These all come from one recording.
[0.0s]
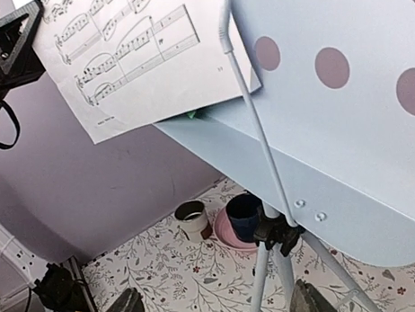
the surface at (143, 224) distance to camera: 927 mm
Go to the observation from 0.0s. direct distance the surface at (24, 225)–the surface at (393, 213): 851 mm
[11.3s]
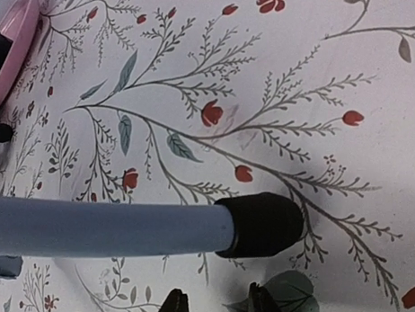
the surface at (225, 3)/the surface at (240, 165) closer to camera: the surface at (240, 165)
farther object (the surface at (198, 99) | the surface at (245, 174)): the surface at (198, 99)
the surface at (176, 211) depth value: 74 mm
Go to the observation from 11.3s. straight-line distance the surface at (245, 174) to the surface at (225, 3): 89 mm
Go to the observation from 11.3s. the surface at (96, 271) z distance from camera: 147 mm
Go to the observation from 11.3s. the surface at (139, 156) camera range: 148 mm
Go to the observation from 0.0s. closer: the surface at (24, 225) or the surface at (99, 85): the surface at (99, 85)
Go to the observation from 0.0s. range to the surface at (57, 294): 541 mm
